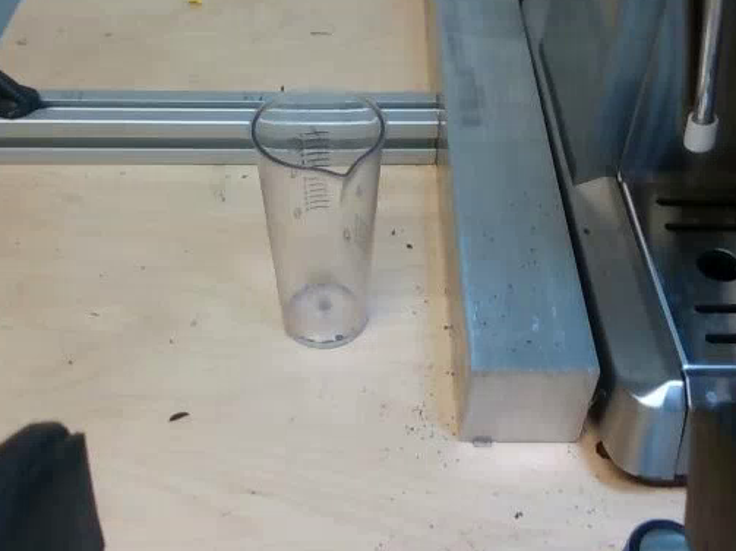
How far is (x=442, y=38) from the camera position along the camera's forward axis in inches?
20.71

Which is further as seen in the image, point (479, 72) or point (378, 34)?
point (378, 34)

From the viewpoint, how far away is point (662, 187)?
423mm

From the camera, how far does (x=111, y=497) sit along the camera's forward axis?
0.358m

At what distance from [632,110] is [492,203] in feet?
0.250

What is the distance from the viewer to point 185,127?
503 millimetres

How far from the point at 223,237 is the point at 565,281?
0.182 meters

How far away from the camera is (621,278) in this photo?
1.252 feet

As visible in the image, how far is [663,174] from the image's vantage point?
42.6 centimetres

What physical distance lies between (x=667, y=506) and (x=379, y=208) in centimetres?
21.5

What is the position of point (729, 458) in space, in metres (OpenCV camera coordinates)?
(0.042, 0.021, 0.104)

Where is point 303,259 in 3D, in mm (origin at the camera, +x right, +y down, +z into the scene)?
(-27, -7, 374)

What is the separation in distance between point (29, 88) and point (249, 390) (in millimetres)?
240

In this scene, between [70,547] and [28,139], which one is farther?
[28,139]

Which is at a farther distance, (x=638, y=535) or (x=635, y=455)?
(x=635, y=455)

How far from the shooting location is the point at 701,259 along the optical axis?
387 mm

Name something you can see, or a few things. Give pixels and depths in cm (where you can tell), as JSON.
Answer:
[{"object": "thick aluminium block", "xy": [511, 202], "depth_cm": 42.1}, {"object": "steam wand", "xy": [704, 41], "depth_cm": 36.2}, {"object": "espresso machine", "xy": [650, 407], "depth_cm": 33.5}, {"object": "rail", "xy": [152, 122], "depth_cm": 50.2}, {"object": "clear measuring glass", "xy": [316, 224]}]

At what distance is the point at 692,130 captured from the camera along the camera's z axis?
396mm
